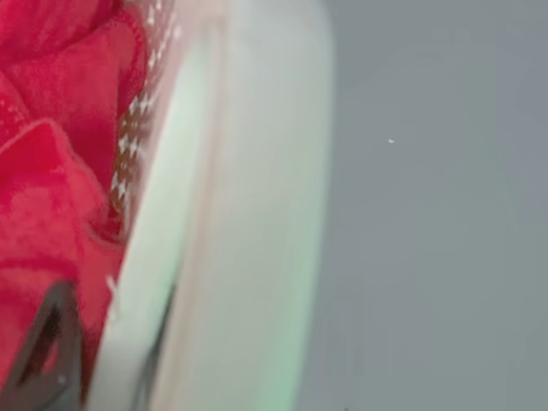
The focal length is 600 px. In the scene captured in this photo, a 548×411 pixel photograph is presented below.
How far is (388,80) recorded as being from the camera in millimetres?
506

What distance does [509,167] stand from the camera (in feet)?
1.777

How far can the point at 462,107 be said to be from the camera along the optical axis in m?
0.524

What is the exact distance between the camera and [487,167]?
536 mm

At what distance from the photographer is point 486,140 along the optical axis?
0.533m

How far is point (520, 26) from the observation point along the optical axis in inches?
20.73

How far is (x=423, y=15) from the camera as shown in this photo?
1.660 feet

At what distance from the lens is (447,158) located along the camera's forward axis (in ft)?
1.721

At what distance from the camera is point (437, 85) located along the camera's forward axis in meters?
0.516
